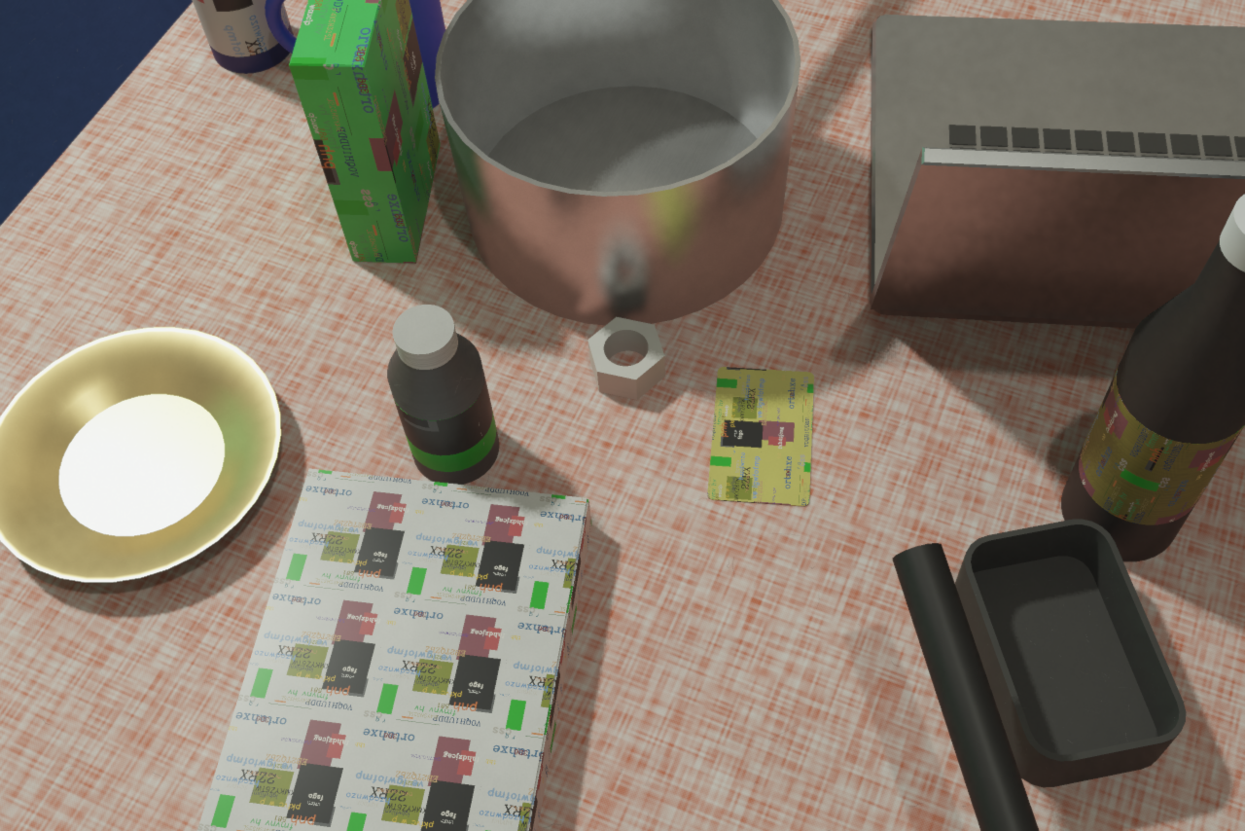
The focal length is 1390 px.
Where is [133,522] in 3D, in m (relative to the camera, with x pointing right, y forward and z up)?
(-0.261, 0.744, -0.057)

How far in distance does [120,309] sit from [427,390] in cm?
25.5

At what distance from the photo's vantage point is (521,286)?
0.807m

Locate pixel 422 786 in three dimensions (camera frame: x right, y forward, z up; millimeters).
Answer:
(-91, 635, -169)

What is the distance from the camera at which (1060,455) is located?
2.448 feet

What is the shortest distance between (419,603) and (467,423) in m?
0.094

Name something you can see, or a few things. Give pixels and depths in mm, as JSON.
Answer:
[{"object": "plate", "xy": [134, 453], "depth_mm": 768}, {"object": "box", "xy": [369, 121], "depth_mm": 737}]

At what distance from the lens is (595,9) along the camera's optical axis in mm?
852

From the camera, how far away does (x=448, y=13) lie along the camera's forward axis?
0.957 meters

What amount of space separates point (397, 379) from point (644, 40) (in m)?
0.311

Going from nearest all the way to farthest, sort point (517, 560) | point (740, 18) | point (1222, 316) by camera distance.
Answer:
point (1222, 316), point (517, 560), point (740, 18)

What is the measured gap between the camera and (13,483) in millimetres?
749

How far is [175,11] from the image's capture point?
6.777ft

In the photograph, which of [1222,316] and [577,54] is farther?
[577,54]

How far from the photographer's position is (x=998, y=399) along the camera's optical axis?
2.517ft

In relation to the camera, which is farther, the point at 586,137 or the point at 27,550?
the point at 586,137

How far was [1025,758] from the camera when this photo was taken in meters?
0.637

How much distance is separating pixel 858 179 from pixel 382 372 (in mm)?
314
